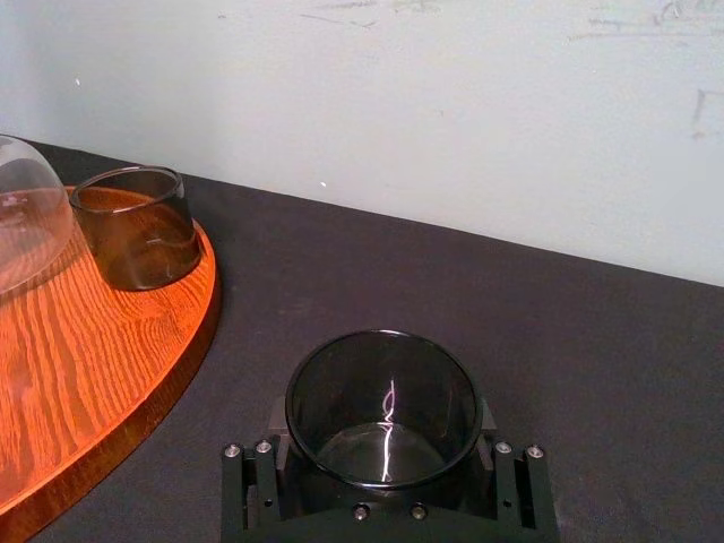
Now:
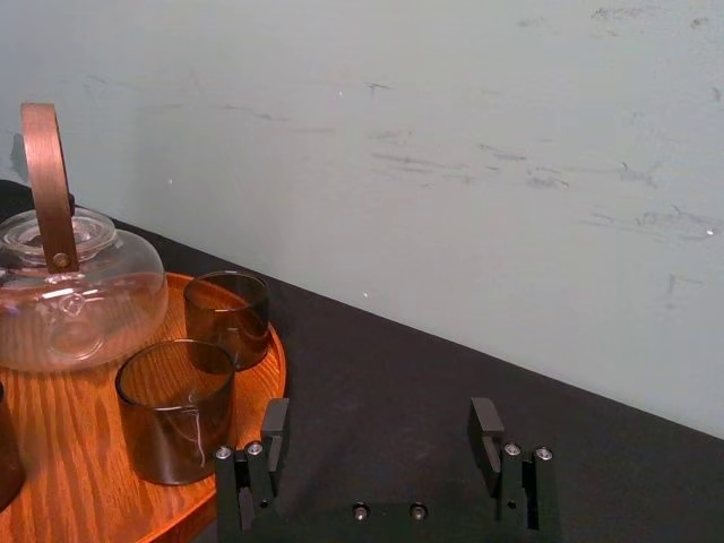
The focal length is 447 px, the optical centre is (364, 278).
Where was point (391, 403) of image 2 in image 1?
[351, 300]
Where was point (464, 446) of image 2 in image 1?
[441, 340]
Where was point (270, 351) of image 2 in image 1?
[203, 259]
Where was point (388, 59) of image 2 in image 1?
out of view
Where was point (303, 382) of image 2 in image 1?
[244, 290]
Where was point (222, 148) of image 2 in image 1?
[122, 24]
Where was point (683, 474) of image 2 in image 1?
[712, 341]
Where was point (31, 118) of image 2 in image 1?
out of view
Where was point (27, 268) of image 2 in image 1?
out of view
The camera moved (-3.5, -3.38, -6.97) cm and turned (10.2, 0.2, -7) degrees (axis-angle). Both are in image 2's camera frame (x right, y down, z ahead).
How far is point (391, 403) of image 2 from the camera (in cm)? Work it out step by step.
Same point in image 1: (351, 300)
Lens distortion: small
Corrected for the turn = (351, 300) rotated by (-10.2, -0.2, 7) degrees = (341, 379)
Shift in x = 341 − 391 = -50 px
Pixels from centre = 341 − 364 = -23 px
Depth = (focal length × move right − pixels from centre × move ahead) ÷ shift = (447 × (-3.5) − (-23) × (-6.97)) ÷ (-50) = (-1564.5 − 160.31) ÷ (-50) = -1724.81 ÷ (-50) = 34.5 cm
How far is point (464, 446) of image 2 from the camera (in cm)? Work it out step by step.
Same point in image 1: (441, 340)
Lens distortion: small
Corrected for the turn = (441, 340) rotated by (-10.2, -0.2, 7) degrees = (429, 433)
Shift in x = 429 − 464 = -35 px
Pixels from centre = 429 − 364 = 65 px
Depth = (focal length × move right − pixels from centre × move ahead) ÷ shift = (447 × (-3.5) − 65 × (-6.97)) ÷ (-35) = (-1564.5 − (-453.05)) ÷ (-35) = -1111.45 ÷ (-35) = 31.8 cm
